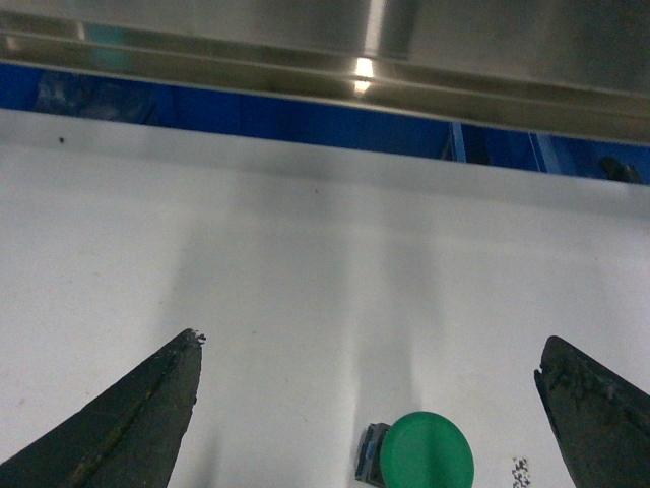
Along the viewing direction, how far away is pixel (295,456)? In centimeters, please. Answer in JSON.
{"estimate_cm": 22.6}
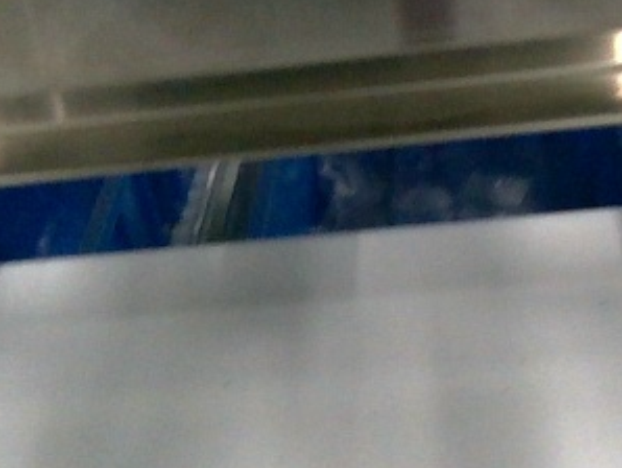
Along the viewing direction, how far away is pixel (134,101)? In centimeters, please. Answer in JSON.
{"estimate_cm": 27.2}
